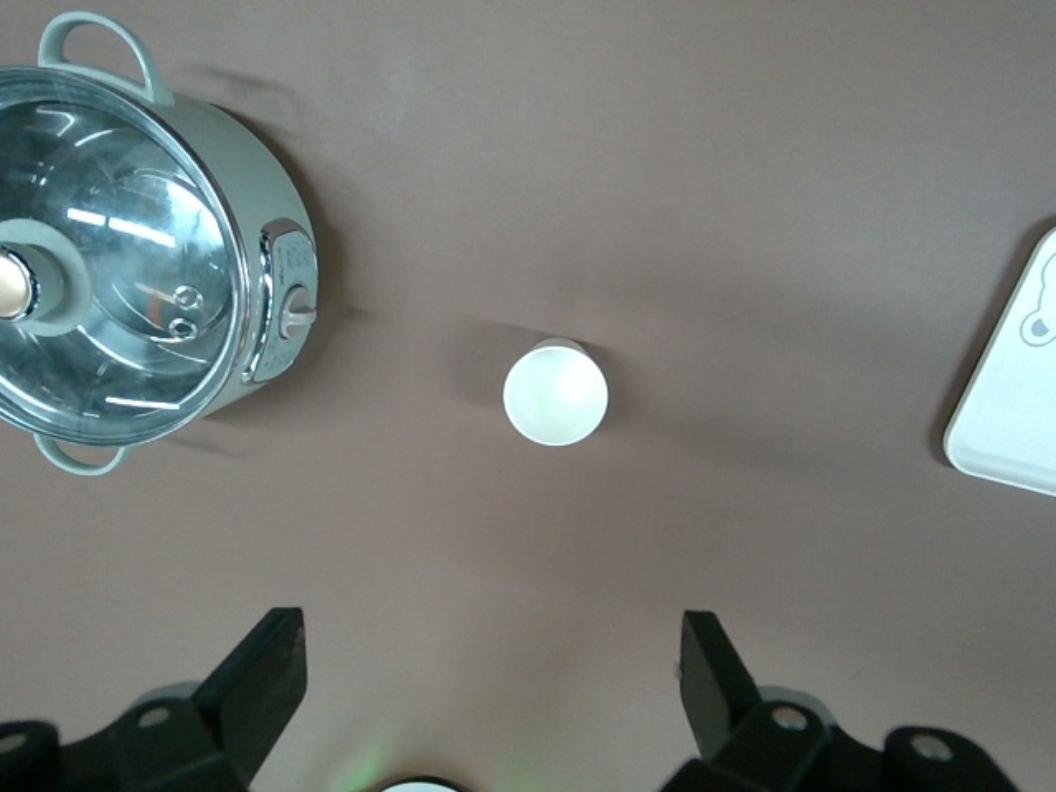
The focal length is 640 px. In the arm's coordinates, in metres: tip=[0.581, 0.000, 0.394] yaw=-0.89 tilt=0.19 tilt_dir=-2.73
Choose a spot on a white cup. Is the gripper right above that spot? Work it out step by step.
White cup: pixel (555, 395)
Spot straight below the gripper: (541, 370)
Gap right in the picture ≈ 0.010 m
Gap up in the picture ≈ -0.018 m
Picture right, in the arm's axes = (cos(yaw), sin(yaw)) = (cos(-0.89), sin(-0.89)) = (0.629, -0.777)
Picture up, in the arm's axes = (-sin(yaw), cos(yaw)) = (0.777, 0.629)
Move = gap right × picture right + gap up × picture up = 0.010 × (0.629, -0.777) + (-0.018) × (0.777, 0.629) = (-0.008, -0.019) m
New position = tip + move = (0.581, 0.000) + (-0.008, -0.019) = (0.573, -0.019) m
Distance to move = √((-0.008)² + (-0.019)²) = 0.021 m
Lined up (within 0.02 m)? 0.021 ≥ 0.02, so no
